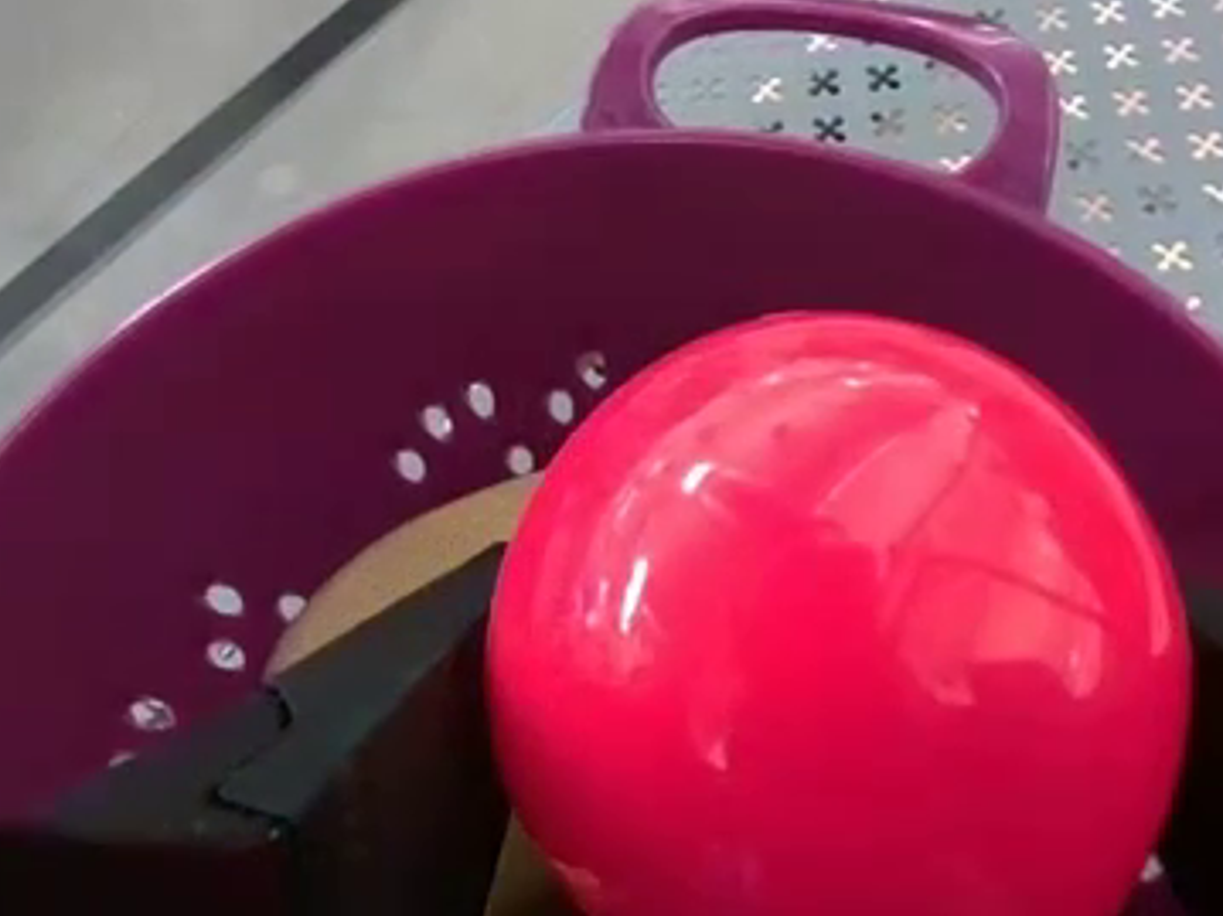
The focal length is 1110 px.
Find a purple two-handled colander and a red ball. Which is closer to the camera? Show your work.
Purple two-handled colander: at (134, 529), depth: about 12.5 cm
Red ball: at (829, 631), depth: about 6.9 cm
Compare the depths: 6.9 < 12.5
Closer to the camera: red ball
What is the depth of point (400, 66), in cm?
158.8
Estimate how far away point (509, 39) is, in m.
1.58
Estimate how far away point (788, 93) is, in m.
0.21
